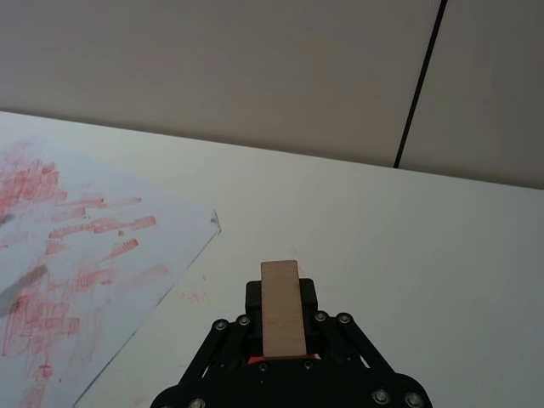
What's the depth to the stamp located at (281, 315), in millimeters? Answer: 147 mm.
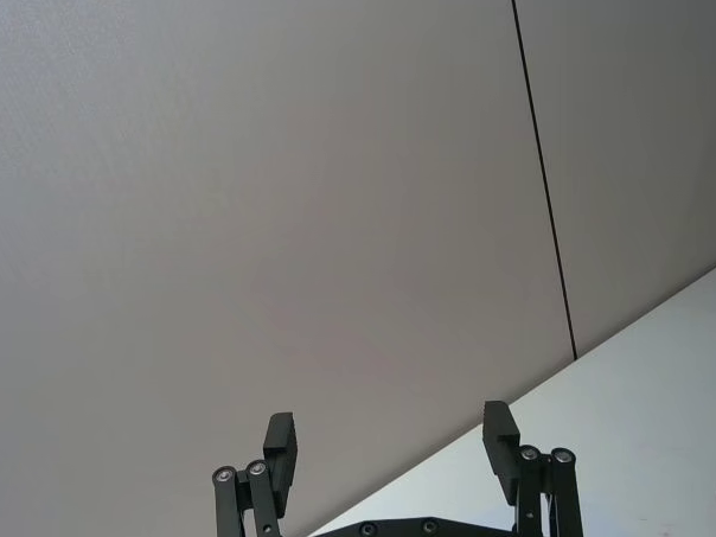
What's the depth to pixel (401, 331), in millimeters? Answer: 406 mm.
